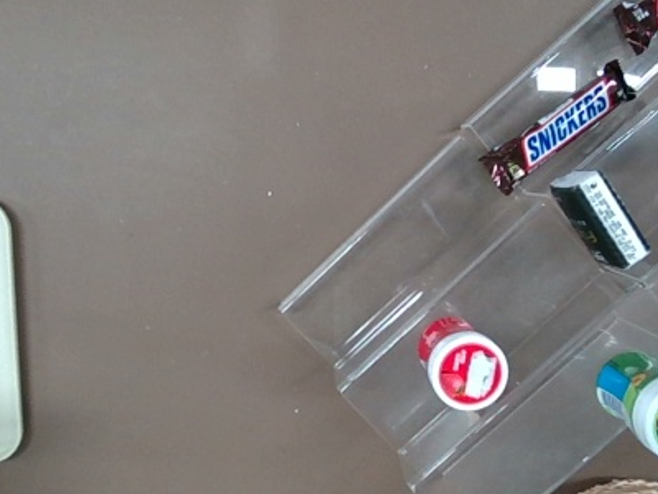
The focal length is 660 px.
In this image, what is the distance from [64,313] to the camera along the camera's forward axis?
618 mm

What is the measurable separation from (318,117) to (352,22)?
87 millimetres

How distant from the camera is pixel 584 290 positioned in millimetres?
602

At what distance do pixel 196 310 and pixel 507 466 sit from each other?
311 millimetres

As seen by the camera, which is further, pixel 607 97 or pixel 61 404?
pixel 61 404

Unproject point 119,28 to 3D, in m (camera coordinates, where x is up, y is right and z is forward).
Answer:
(0.193, -0.186, 0.594)

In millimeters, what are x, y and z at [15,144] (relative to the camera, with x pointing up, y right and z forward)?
(93, -285, 605)

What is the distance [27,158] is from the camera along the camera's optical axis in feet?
1.99

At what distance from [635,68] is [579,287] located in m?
0.19

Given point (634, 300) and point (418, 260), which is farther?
point (418, 260)

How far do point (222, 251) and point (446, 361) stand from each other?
27.9cm

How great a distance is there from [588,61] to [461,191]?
154mm

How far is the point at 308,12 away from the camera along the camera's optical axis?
58.8cm

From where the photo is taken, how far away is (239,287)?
612mm

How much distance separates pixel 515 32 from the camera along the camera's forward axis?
58.6 centimetres

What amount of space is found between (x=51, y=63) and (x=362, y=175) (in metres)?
0.30

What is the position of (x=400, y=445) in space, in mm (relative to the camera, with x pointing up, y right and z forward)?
(-186, 67, 601)

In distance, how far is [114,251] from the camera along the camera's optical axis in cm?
61.2

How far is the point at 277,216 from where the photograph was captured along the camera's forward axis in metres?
0.61

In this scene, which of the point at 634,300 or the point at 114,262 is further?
the point at 114,262

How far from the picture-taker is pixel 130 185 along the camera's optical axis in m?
0.61

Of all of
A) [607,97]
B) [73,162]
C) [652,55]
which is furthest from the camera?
[73,162]

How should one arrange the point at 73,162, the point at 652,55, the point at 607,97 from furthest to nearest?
1. the point at 73,162
2. the point at 652,55
3. the point at 607,97
